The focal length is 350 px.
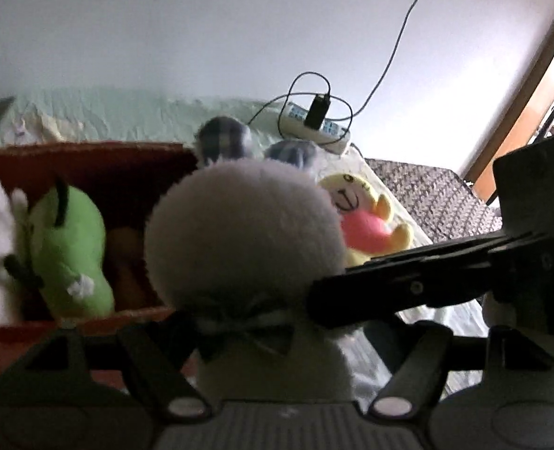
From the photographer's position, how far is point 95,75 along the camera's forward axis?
23.38 inches

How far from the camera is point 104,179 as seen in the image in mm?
323

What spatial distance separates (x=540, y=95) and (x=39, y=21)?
5.779 ft

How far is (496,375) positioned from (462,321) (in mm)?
497

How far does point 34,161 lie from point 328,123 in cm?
64.3

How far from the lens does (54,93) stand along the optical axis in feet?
1.87

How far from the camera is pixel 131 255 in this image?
326 millimetres

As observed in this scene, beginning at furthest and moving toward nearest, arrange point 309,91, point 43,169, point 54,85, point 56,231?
point 309,91 > point 54,85 > point 43,169 > point 56,231

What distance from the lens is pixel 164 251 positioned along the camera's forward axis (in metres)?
0.12

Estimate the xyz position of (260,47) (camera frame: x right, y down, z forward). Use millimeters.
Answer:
(-39, -392, 707)

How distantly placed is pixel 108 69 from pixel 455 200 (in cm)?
114.1

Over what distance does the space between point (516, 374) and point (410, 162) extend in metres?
1.27

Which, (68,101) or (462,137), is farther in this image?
(462,137)

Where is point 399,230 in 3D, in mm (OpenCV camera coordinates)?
(166, 8, 454)

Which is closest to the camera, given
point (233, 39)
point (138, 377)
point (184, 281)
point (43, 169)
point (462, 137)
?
point (138, 377)

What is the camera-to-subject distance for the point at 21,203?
24.8 centimetres

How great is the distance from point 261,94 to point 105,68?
371 millimetres

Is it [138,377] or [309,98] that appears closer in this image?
[138,377]

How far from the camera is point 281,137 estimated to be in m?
0.73

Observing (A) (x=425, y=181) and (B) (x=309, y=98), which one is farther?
(A) (x=425, y=181)

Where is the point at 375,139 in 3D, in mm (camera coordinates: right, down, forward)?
(312, -274, 1068)

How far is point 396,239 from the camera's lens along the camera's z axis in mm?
453

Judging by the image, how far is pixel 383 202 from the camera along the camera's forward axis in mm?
493
